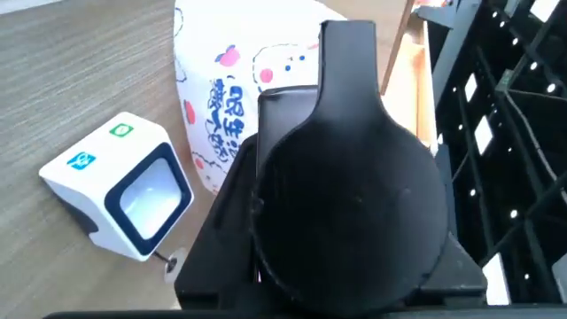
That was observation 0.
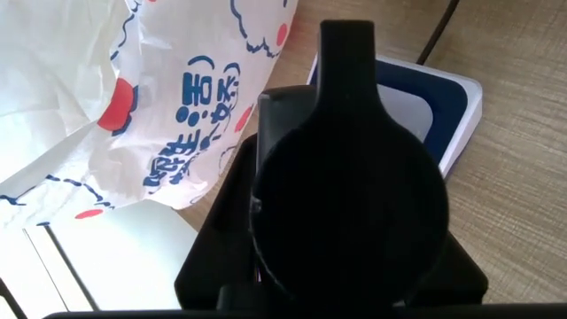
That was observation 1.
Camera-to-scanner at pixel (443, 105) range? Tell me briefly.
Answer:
14.5 cm, roughly.
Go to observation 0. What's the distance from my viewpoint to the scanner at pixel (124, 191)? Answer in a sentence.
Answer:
It's about 24.5 cm away.
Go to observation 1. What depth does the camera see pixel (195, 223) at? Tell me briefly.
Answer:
Roughly 30.4 cm.
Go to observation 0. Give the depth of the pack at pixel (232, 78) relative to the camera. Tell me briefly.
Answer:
Approximately 29.7 cm.
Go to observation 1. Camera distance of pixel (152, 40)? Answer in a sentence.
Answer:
It's roughly 13.8 cm from the lens.
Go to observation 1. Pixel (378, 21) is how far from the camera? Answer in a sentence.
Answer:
It's about 22.7 cm away.
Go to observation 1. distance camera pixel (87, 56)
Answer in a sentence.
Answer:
It's 28.2 cm away.
